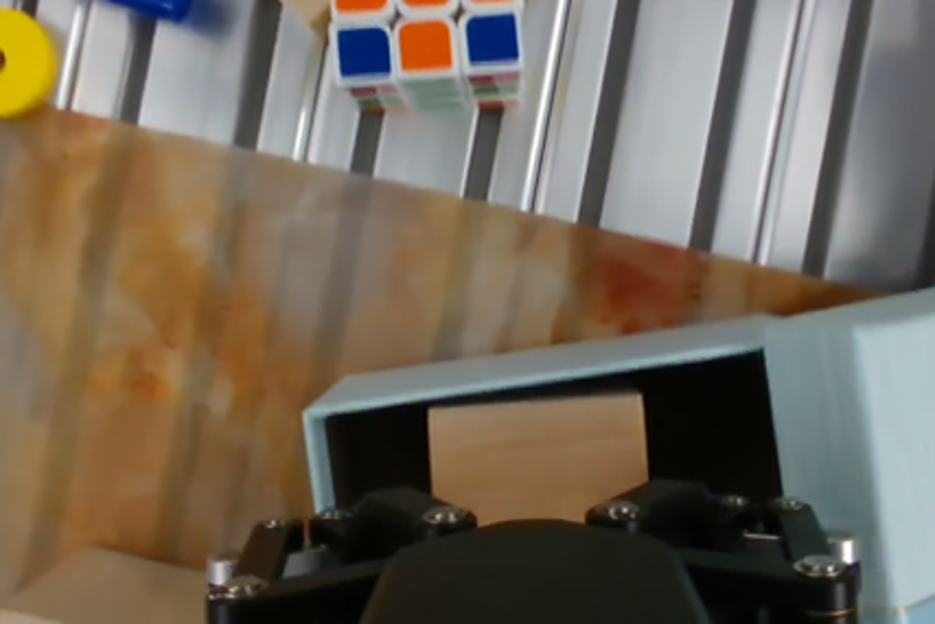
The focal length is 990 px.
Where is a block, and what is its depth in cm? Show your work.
Location: (533, 458)
Endpoints: (432, 468), (644, 452)
Size in the image = √((644 - 432)² + (468 - 452)²) = 213 px
True size ≈ 5.9 cm
Depth = focal length × true size / size in the image = 990 × 5.9 / 213 = 27.4 cm
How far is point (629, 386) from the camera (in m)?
0.281
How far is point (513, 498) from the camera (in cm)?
27.5
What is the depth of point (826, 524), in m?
0.256
